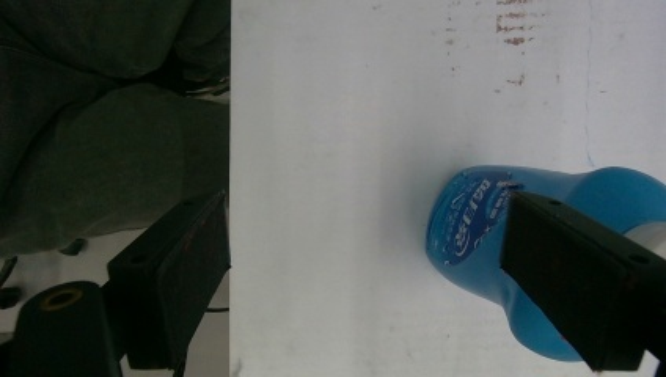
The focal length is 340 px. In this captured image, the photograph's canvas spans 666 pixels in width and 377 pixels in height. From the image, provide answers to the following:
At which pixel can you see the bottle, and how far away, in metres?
(472, 219), 0.207 metres

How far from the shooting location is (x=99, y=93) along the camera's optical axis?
16.71 inches

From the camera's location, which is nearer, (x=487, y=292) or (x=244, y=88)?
(x=487, y=292)

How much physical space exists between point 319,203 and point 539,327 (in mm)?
185

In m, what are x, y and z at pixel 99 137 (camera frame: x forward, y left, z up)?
(0.378, 0.259, 0.056)

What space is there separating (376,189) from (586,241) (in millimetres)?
221

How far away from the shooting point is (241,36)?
0.950 feet

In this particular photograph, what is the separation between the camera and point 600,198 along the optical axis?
0.415 feet

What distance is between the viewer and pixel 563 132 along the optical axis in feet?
0.938

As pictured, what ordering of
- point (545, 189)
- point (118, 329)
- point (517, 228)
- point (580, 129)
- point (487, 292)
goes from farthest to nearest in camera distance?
point (580, 129)
point (487, 292)
point (545, 189)
point (517, 228)
point (118, 329)

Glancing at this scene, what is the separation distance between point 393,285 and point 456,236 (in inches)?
3.58

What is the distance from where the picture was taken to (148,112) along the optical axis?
39.6 centimetres

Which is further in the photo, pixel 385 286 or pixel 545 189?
pixel 385 286

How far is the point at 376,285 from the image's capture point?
11.47 inches

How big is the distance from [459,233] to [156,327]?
19.1 centimetres

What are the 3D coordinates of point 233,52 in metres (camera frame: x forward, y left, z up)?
(0.290, 0.084, 0.115)

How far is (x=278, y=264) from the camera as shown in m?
0.292

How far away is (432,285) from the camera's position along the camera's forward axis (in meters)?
0.291
